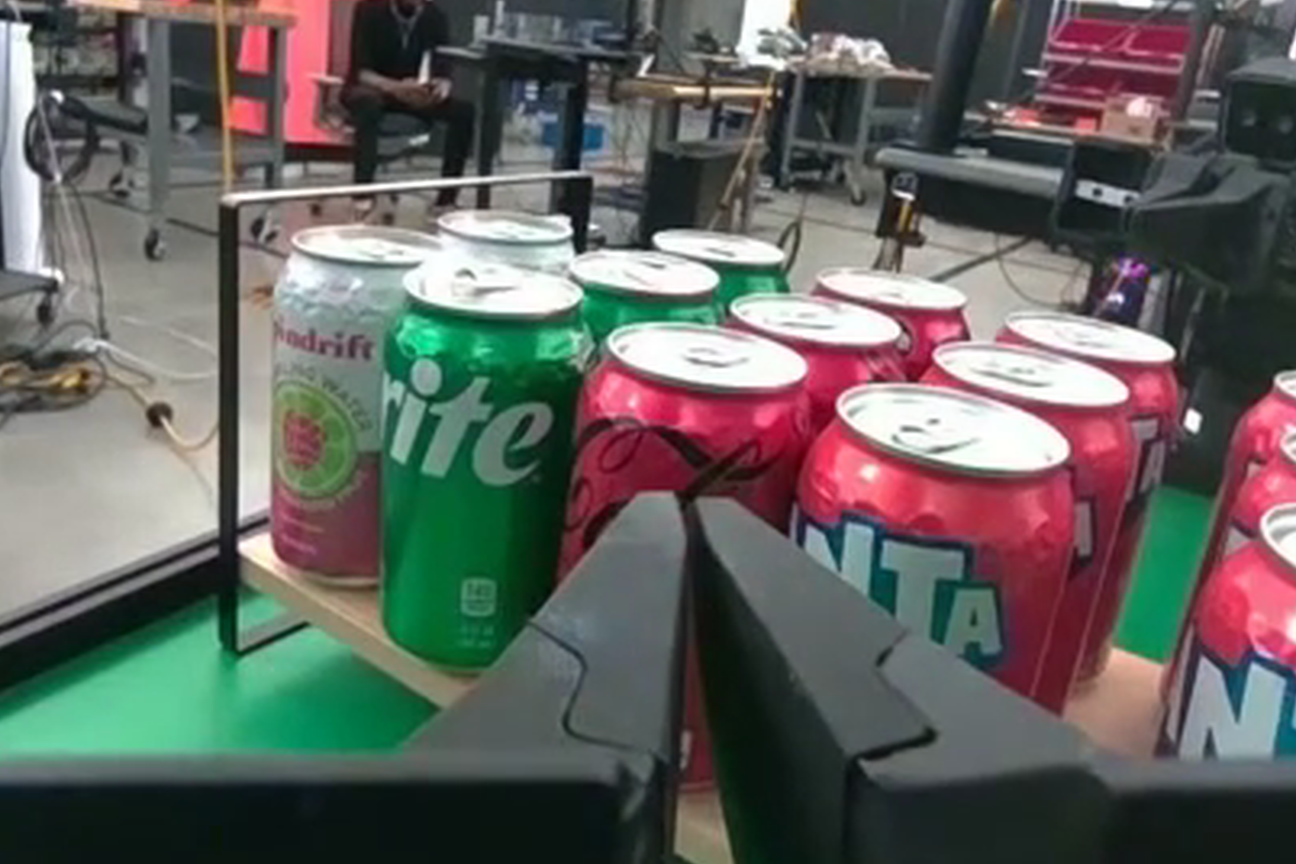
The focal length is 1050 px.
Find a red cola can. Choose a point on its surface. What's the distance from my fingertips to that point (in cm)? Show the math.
Where the fingertips would meet: pixel (689, 540), depth ≈ 11.0 cm
Red cola can: pixel (939, 527), depth ≈ 23.0 cm
Forward = object depth − fingertip depth = 23.0 − 11.0 = 12.0 cm
Right of the fingertips ≈ 6.6 cm
Down from the fingertips ≈ 1.8 cm
Straight-line distance = √(forward² + right² + down²) = √(12.0² + 6.6² + 1.8²) = 13.8 cm
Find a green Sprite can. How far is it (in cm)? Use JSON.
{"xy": [643, 285], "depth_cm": 35.3}
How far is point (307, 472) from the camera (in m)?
0.365
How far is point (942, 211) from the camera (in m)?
1.198
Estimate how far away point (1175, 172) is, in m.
0.543
